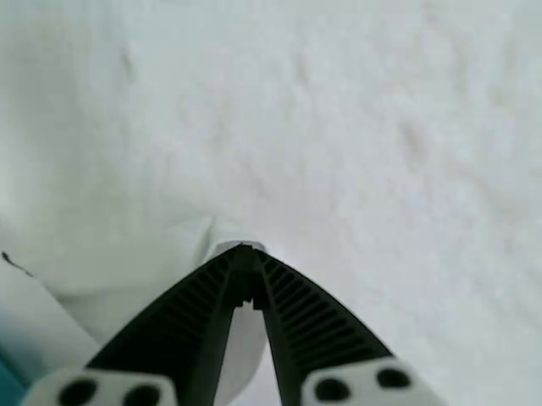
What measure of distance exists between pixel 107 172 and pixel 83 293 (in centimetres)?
4.3

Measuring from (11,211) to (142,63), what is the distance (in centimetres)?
7.5

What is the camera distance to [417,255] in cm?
12.8

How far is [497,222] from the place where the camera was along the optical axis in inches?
4.91

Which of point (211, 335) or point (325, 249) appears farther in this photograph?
point (325, 249)

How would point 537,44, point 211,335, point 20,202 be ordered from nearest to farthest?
point 211,335
point 537,44
point 20,202

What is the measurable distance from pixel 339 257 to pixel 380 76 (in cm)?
6.2

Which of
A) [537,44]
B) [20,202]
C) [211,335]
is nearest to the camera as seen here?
[211,335]

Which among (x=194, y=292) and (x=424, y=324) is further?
(x=424, y=324)

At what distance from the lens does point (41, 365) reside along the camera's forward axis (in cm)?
12.0

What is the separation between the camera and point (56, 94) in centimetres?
14.2

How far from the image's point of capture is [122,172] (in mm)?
140

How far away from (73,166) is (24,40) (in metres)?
0.051

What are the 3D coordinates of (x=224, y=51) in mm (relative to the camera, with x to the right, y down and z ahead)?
(-16, -53, 133)

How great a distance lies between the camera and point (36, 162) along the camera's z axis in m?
0.144

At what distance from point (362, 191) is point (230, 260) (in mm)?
50

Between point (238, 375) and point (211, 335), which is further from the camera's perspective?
point (238, 375)

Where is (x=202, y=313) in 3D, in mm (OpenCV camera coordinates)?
(-17, 28, 98)

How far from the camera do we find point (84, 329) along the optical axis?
13.1 cm

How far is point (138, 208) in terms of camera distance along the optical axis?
139 mm

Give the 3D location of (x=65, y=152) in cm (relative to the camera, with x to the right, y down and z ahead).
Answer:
(-7.6, -1.9, 14.2)

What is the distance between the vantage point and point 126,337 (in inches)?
3.48

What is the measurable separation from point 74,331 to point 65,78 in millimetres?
90
